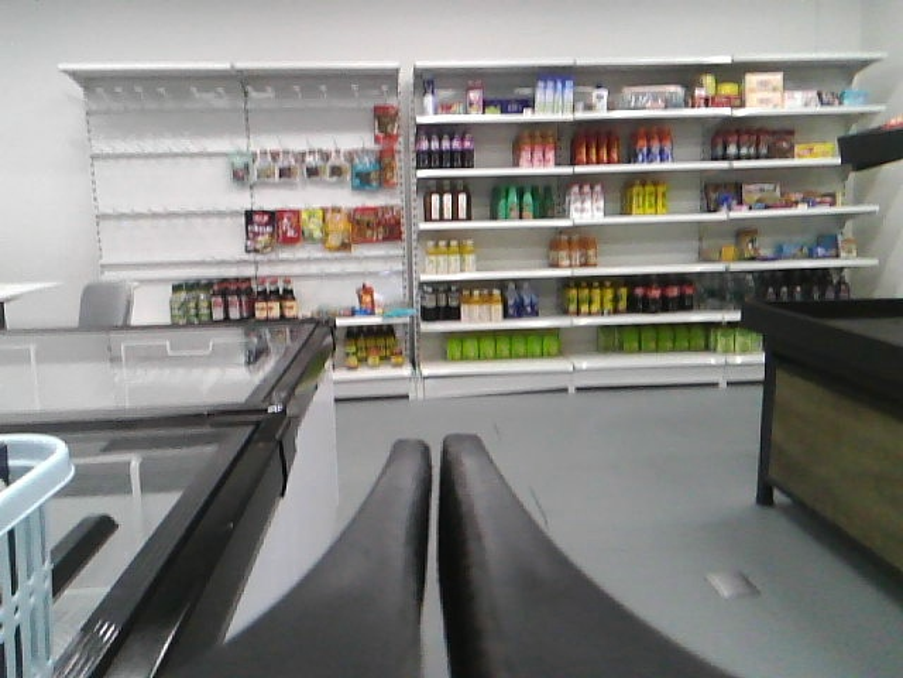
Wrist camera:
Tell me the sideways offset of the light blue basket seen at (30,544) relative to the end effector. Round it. 0.23 metres to the left
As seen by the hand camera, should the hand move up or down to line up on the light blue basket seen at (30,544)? down
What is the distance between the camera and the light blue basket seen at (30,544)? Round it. roughly 0.41 metres
